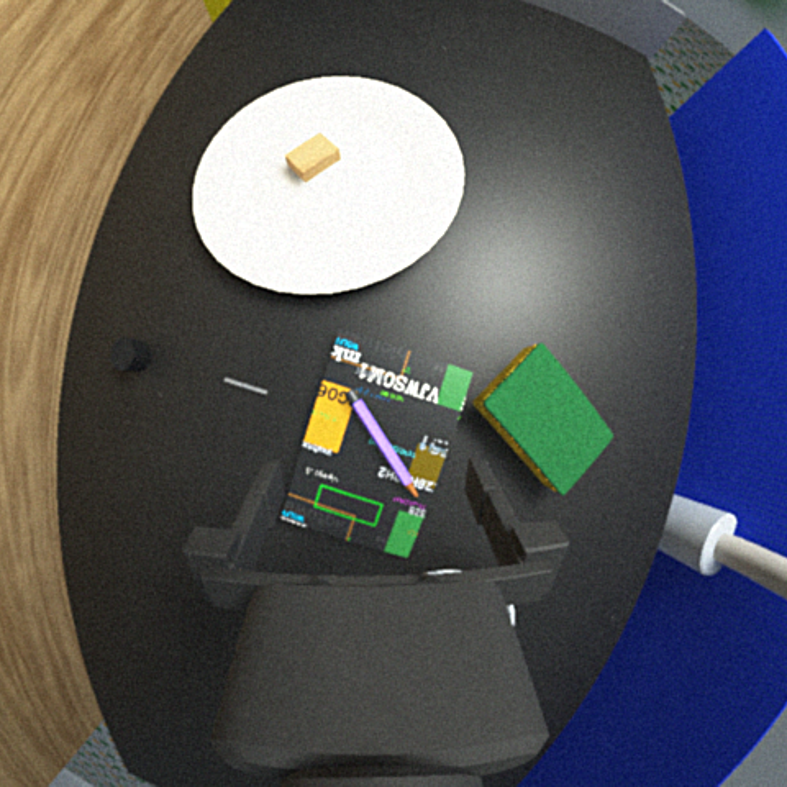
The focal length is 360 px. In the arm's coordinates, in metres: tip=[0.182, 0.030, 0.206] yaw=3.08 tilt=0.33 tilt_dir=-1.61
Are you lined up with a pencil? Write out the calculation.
Pencil: pixel (381, 441)
Going straight down, the gripper lands at: (374, 443)
Gap right in the picture: about 0.005 m
Gap up in the picture: about 0.002 m
Picture right, in the arm's axes = (cos(yaw), sin(yaw)) = (cos(3.08), sin(3.08)) = (-0.998, 0.062)
Picture up, in the arm's axes = (-sin(yaw), cos(yaw)) = (-0.062, -0.998)
Move = gap right * picture right + gap up * picture up = 0.005 * (-0.998, 0.062) + 0.002 * (-0.062, -0.998) = (-0.005, -0.002) m
Target = tip + move = (0.182, 0.030) + (-0.005, -0.002) = (0.177, 0.028) m
Distance to move = sqrt((-0.005)^2 + (-0.002)^2) = 0.005 m
Lined up (within 0.02 m)? 0.005 < 0.02, so yes
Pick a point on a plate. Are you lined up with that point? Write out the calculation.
Plate: pixel (338, 207)
Going straight down, the gripper lands at: (374, 443)
Gap right in the picture: about -0.030 m
Gap up in the picture: about 0.217 m
Picture right, in the arm's axes = (cos(yaw), sin(yaw)) = (cos(3.08), sin(3.08)) = (-0.998, 0.062)
Picture up, in the arm's axes = (-sin(yaw), cos(yaw)) = (-0.062, -0.998)
Move = gap right * picture right + gap up * picture up = -0.030 * (-0.998, 0.062) + 0.217 * (-0.062, -0.998) = (0.016, -0.218) m
Target = tip + move = (0.182, 0.030) + (0.016, -0.218) = (0.198, -0.188) m
Distance to move = sqrt(0.016^2 + (-0.218)^2) = 0.219 m
Lined up (within 0.02 m)? 0.219 >= 0.02, so no
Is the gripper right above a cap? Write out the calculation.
Cap: pixel (130, 354)
Going straight down, the gripper lands at: (374, 443)
Gap right in the picture: about -0.226 m
Gap up in the picture: about 0.081 m
Picture right, in the arm's axes = (cos(yaw), sin(yaw)) = (cos(3.08), sin(3.08)) = (-0.998, 0.062)
Picture up, in the arm's axes = (-sin(yaw), cos(yaw)) = (-0.062, -0.998)
Move = gap right * picture right + gap up * picture up = -0.226 * (-0.998, 0.062) + 0.081 * (-0.062, -0.998) = (0.221, -0.095) m
Target = tip + move = (0.182, 0.030) + (0.221, -0.095) = (0.403, -0.065) m
Distance to move = sqrt(0.221^2 + (-0.095)^2) = 0.241 m
Lined up (within 0.02 m)? 0.241 >= 0.02, so no
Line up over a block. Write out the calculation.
Block: pixel (313, 156)
Going straight down, the gripper lands at: (374, 443)
Gap right in the picture: about -0.053 m
Gap up in the picture: about 0.266 m
Picture right, in the arm's axes = (cos(yaw), sin(yaw)) = (cos(3.08), sin(3.08)) = (-0.998, 0.062)
Picture up, in the arm's axes = (-sin(yaw), cos(yaw)) = (-0.062, -0.998)
Move = gap right * picture right + gap up * picture up = -0.053 * (-0.998, 0.062) + 0.266 * (-0.062, -0.998) = (0.036, -0.269) m
Target = tip + move = (0.182, 0.030) + (0.036, -0.269) = (0.218, -0.239) m
Distance to move = sqrt(0.036^2 + (-0.269)^2) = 0.271 m
Lined up to begin with (within 0.02 m)? 0.271 >= 0.02, so no
